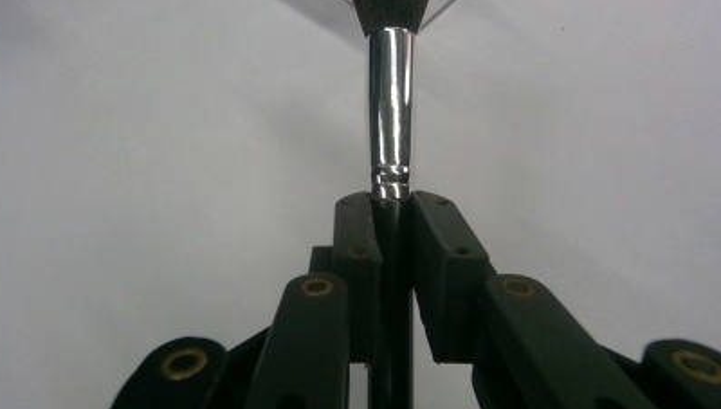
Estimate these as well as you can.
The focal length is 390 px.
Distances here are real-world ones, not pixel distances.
(1) What's the distance between pixel (255, 36) and pixel (60, 74)?
Solution: Looks like 123 mm.
(2) Estimate the distance between the camera and pixel (31, 321).
Solution: Roughly 178 mm.
(3) How much distance separates the camera from pixel (269, 359)?
Solution: Looks like 52 mm.
(4) What distance separates pixel (255, 36) from the camera?
Solution: About 233 mm.
(5) Range to pixel (590, 38)?
Solution: 209 mm.
(6) Guess how far pixel (377, 292) is from the lens.
Solution: About 73 mm.
(7) closer to camera: pixel (60, 74) or pixel (678, 249)?
Solution: Pixel (678, 249) is closest.
